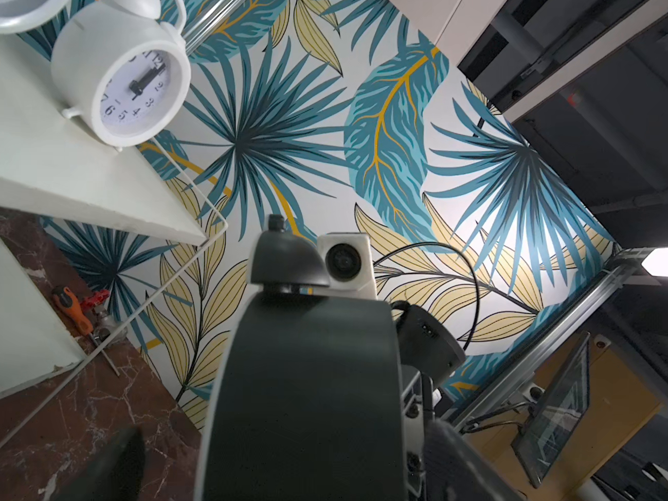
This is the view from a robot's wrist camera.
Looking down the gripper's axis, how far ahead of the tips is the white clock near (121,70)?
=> around 19.9 centimeters
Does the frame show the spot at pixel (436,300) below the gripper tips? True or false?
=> false
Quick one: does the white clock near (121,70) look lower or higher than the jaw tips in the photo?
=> higher
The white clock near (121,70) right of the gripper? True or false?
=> false
